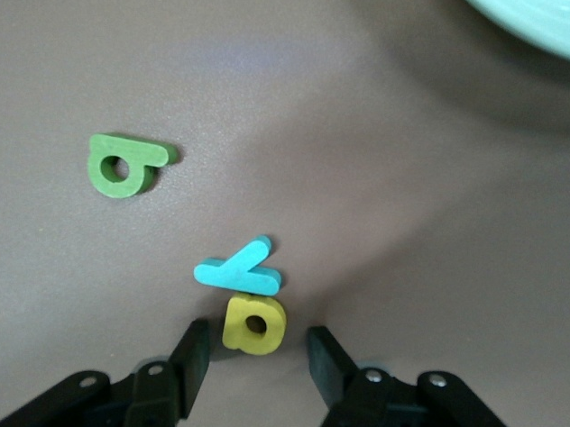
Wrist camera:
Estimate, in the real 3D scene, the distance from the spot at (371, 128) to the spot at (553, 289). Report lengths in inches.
3.8 in.
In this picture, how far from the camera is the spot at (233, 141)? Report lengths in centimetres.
13.7 cm.
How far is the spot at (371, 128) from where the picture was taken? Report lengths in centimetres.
13.1 cm.
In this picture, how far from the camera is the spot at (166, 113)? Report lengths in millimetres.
138 mm.
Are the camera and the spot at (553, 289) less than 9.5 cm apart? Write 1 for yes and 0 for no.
0
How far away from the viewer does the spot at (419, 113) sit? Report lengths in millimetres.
128 mm.
